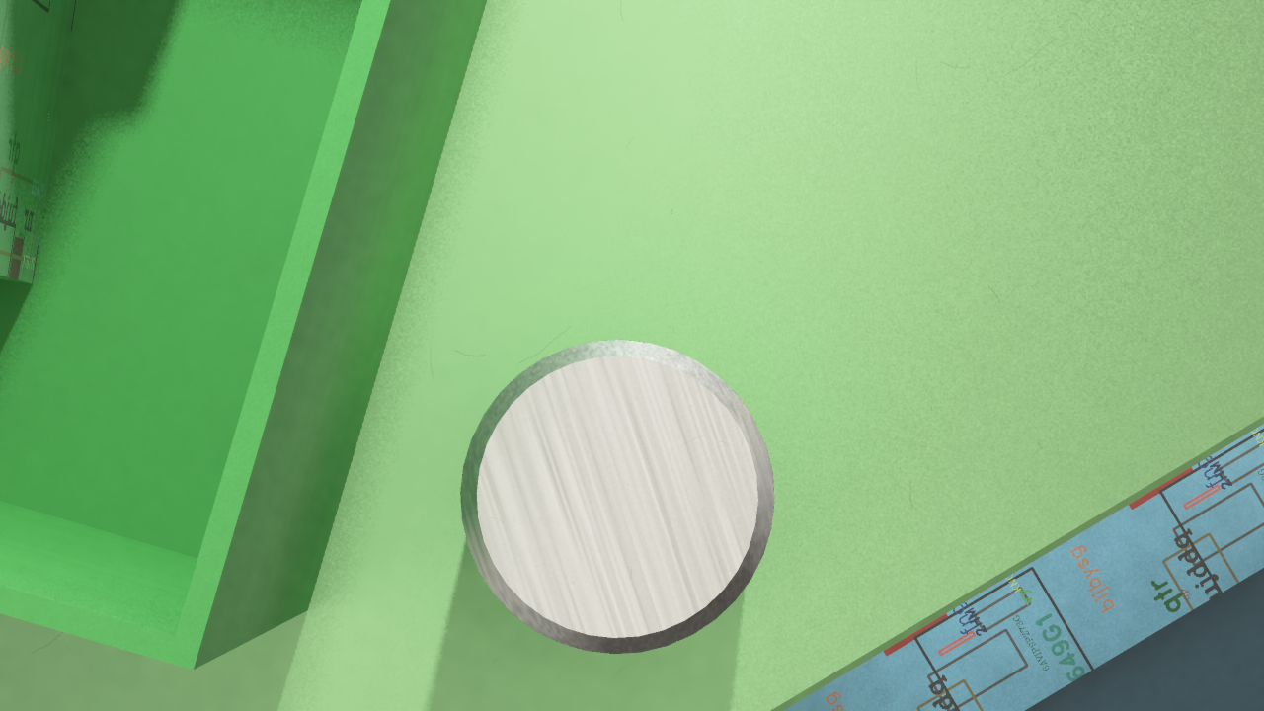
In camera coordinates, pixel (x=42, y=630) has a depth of 82.6 centimeters.
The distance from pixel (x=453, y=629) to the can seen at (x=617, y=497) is 12.4 centimeters.
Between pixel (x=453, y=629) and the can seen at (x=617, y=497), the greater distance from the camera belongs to pixel (x=453, y=629).
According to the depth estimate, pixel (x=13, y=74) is 76.3 centimeters from the camera.
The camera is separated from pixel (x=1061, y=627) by 177.0 centimeters.
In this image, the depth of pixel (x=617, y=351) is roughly 72.0 centimeters.
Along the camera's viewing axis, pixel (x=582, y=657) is 82.6 centimeters out.
